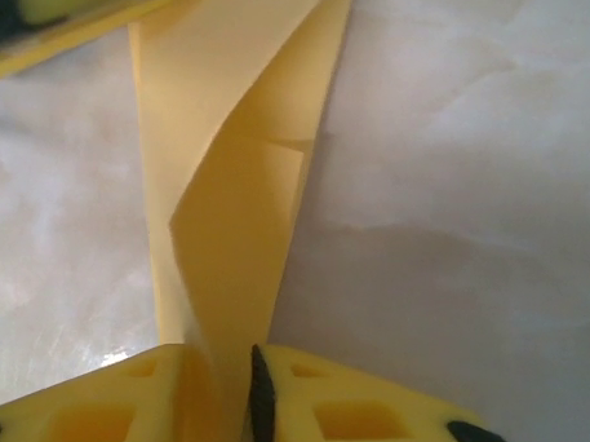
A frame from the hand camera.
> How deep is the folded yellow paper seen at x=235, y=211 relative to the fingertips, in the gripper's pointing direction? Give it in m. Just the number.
0.015
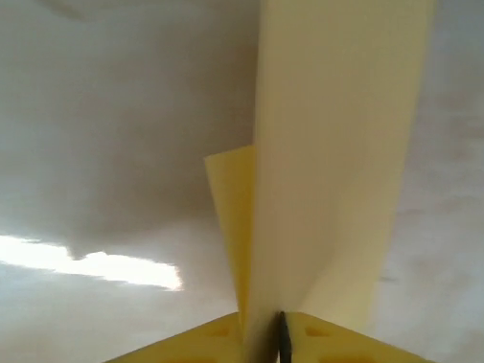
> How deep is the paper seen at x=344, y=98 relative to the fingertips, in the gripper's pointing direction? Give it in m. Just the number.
0.055
